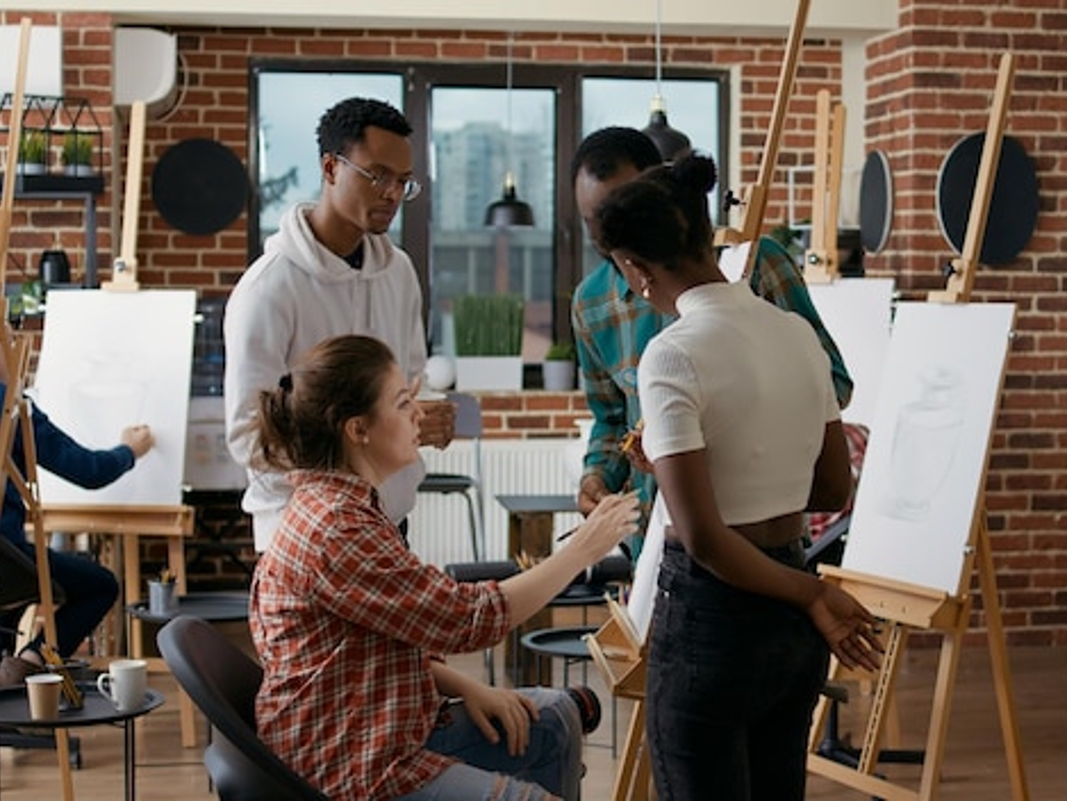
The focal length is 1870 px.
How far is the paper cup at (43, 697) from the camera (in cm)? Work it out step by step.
Edges: (44, 673), (44, 721)
Real span ~ 10.2 cm
Apparent span = 721 - 673 = 48 px
Distance = focal length * real span / apparent span = 1870 * 10.2 / 48 = 397.4 cm
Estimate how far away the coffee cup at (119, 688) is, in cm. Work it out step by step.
Edges: (123, 659), (123, 712)
Real span ~ 11.4 cm
Apparent span = 712 - 659 = 53 px
Distance = focal length * real span / apparent span = 1870 * 11.4 / 53 = 402.2 cm
